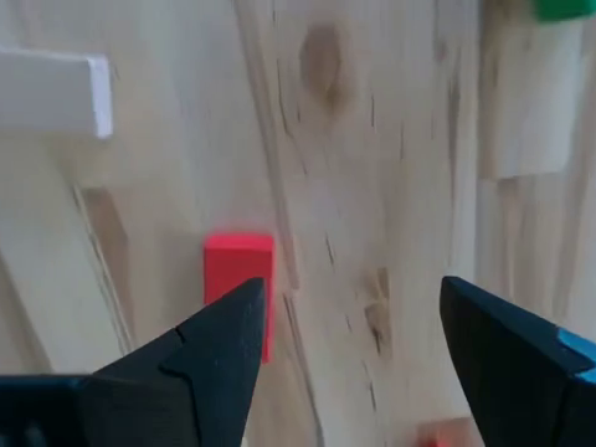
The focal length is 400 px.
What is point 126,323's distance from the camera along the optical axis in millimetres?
204

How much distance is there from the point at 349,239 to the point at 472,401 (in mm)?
110

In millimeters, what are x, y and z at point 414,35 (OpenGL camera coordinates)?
(47, 77, -161)

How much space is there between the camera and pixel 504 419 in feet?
0.243

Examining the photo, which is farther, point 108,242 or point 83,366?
point 83,366

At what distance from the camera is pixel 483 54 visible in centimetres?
16.3

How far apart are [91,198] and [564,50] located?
21.4cm

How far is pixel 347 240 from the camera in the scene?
0.191m

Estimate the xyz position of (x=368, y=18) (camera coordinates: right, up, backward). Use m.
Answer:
(0.028, 0.082, -0.158)

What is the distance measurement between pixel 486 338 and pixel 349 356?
0.144m

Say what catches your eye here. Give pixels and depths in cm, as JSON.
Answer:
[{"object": "red block", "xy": [234, 263], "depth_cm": 18.3}]

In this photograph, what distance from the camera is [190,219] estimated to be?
0.186 meters

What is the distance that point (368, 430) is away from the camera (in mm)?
234

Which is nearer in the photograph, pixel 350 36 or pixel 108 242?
pixel 350 36

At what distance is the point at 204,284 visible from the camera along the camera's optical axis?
18.6cm

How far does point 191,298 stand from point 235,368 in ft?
0.419

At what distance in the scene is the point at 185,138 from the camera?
173mm
